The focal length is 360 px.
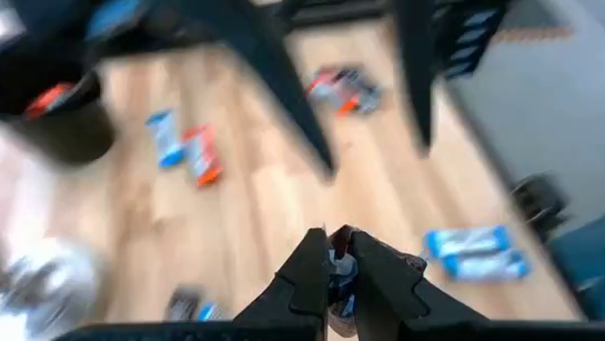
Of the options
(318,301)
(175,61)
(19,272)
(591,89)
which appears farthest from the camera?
(591,89)

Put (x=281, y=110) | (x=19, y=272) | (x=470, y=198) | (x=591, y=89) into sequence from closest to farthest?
(x=281, y=110)
(x=19, y=272)
(x=470, y=198)
(x=591, y=89)

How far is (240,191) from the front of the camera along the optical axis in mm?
472

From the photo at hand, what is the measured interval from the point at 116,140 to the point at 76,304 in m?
0.245

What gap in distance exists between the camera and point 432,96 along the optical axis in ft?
0.368

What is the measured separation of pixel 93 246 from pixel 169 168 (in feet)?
0.436

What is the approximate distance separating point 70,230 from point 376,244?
47.0 cm

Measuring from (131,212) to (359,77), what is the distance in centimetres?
38.0

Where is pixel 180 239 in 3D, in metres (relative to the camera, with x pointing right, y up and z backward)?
(-0.149, -0.084, -0.436)

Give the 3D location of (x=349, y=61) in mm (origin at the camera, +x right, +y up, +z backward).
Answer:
(79, 182, -610)

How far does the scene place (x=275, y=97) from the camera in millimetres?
115

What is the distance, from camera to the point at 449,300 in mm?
64

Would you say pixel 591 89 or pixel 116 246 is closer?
pixel 116 246

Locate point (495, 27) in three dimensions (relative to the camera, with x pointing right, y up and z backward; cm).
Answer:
(40.0, 29.6, -74.5)

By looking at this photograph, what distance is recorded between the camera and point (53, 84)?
0.512m

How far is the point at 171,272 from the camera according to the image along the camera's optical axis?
1.354 feet

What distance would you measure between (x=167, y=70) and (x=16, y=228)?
1.030ft

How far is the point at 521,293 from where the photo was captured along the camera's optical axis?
0.393 meters

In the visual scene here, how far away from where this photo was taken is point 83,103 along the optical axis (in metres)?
0.430

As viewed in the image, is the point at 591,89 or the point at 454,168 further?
the point at 591,89

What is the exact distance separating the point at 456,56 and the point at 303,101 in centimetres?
78.3

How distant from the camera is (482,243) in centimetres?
41.2
